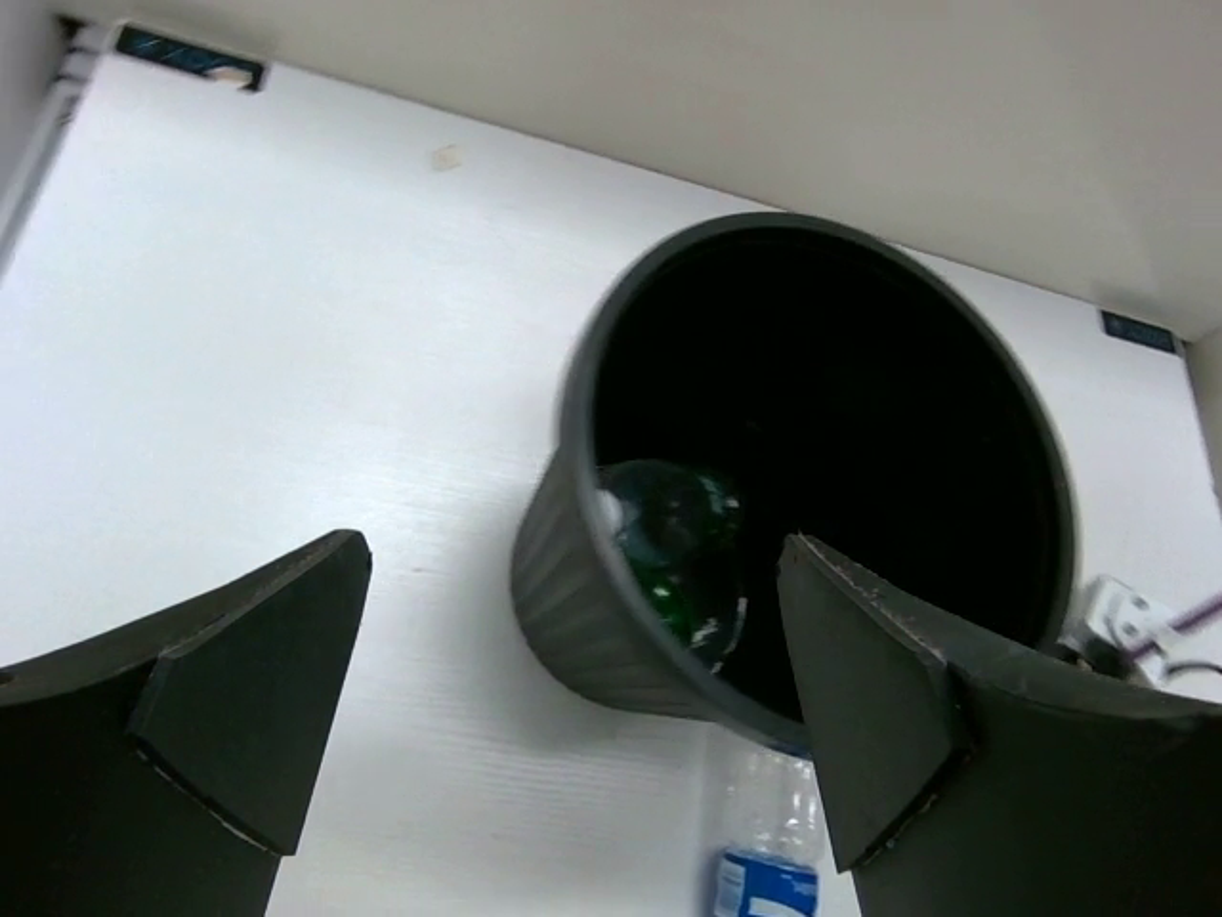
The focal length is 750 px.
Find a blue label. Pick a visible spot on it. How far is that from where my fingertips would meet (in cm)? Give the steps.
Where the fingertips would meet: at (569, 550), depth ≈ 14.9 cm
Blue label: at (757, 883), depth ≈ 45.7 cm
Forward = object depth − fingertip depth = 45.7 − 14.9 = 30.8 cm
Right of the fingertips ≈ 10.4 cm
Down from the fingertips ≈ 24.0 cm
Straight-line distance = √(forward² + right² + down²) = √(30.8² + 10.4² + 24.0²) = 40.4 cm
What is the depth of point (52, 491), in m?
0.461
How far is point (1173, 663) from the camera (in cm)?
39.8
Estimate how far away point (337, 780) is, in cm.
45.5
